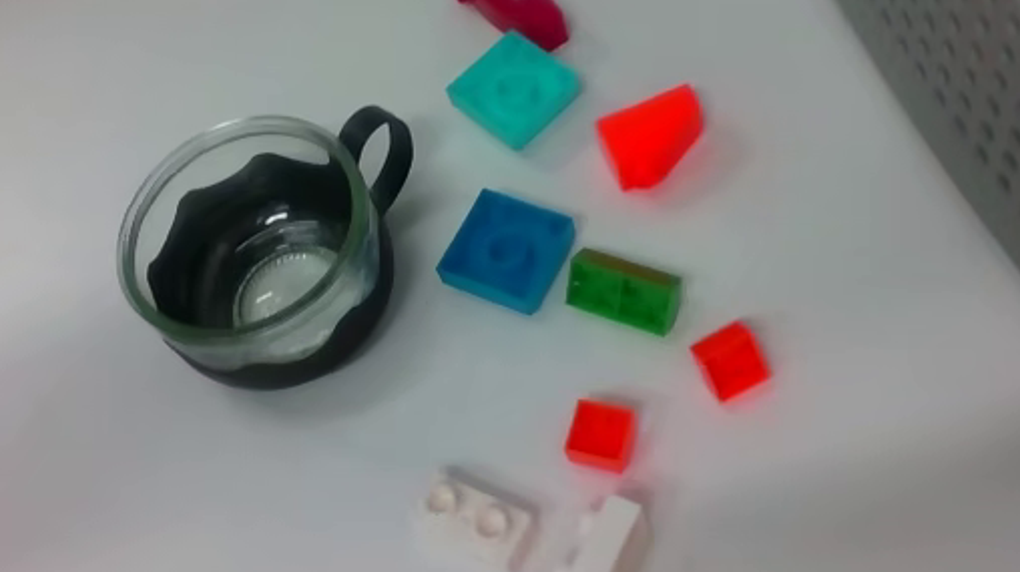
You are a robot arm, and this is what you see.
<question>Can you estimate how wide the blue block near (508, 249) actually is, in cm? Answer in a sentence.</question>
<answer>The breadth of the blue block near (508, 249) is about 3.3 cm.</answer>
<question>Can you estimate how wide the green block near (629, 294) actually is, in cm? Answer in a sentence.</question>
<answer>The breadth of the green block near (629, 294) is about 1.7 cm.</answer>
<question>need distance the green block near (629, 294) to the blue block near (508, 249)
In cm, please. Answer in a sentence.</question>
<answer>The blue block near (508, 249) lies at a distance from the green block near (629, 294) of about 4.0 cm.</answer>
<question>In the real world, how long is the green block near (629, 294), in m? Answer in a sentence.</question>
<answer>The actual length of the green block near (629, 294) is close to 0.033 m.</answer>
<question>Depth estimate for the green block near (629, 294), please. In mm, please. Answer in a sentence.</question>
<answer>Looking through the camera, the green block near (629, 294) is about 351 mm away.</answer>
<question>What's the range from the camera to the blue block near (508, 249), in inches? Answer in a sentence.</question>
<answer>Measured from the camera, the blue block near (508, 249) is 14.4 in away.</answer>
